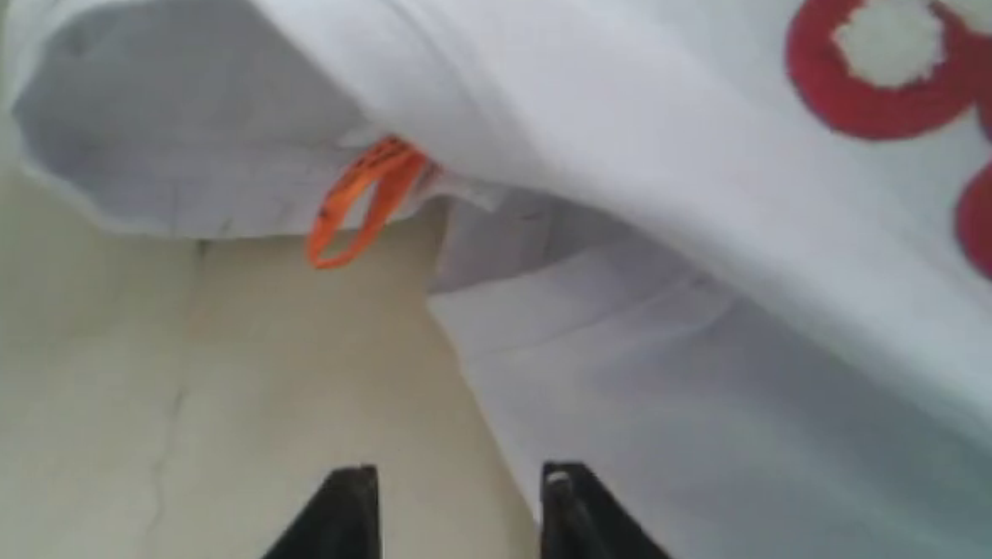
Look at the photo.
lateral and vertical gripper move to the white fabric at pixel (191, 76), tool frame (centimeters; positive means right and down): -7.2, -5.0
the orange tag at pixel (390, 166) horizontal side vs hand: left
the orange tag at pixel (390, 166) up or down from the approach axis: up
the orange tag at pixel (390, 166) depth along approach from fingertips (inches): 4.0
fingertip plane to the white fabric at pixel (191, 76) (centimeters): 13.5
